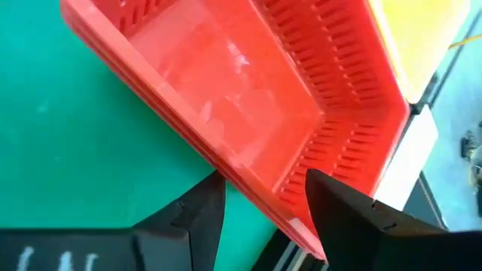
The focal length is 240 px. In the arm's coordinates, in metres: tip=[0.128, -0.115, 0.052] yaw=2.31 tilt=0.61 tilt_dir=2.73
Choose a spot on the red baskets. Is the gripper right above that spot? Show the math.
Red baskets: pixel (227, 83)
Spot straight below the gripper: (208, 154)
Error right in the picture ≈ 0.013 m
Error up in the picture ≈ 0.046 m
Picture right, in the arm's axes = (cos(yaw), sin(yaw)) = (cos(2.31), sin(2.31)) = (-0.674, 0.739)
Picture up, in the arm's axes = (-sin(yaw), cos(yaw)) = (-0.739, -0.674)
Move = error right · picture right + error up · picture up = 0.013 · (-0.674, 0.739) + 0.046 · (-0.739, -0.674) = (-0.043, -0.021) m
Goal = tip + move = (0.128, -0.115) + (-0.043, -0.021) = (0.085, -0.136) m
Length of the move = √((-0.043)² + (-0.021)²) = 0.048 m
Lined up (within 0.02 m)? 0.048 ≥ 0.02, so no
